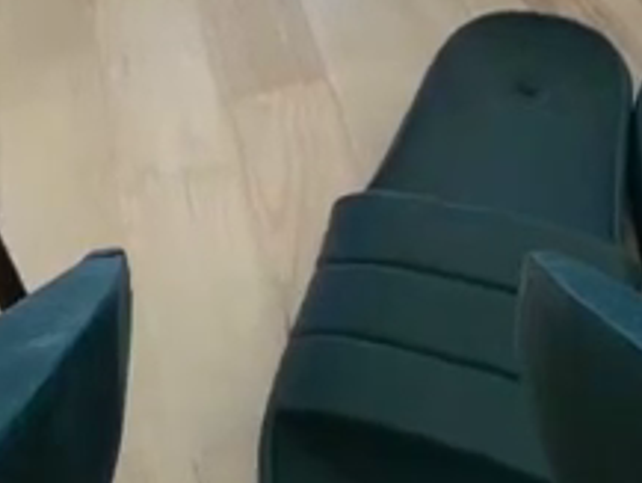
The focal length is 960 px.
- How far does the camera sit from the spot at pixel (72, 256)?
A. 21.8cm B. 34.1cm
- B
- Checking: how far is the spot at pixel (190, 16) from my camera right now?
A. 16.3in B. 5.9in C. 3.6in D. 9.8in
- A
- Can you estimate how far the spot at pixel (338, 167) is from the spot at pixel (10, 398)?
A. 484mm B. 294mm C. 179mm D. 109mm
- B
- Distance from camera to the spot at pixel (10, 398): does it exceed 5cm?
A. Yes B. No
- A
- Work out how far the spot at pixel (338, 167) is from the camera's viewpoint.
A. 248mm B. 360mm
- B
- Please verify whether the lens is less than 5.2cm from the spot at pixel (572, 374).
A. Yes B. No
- B
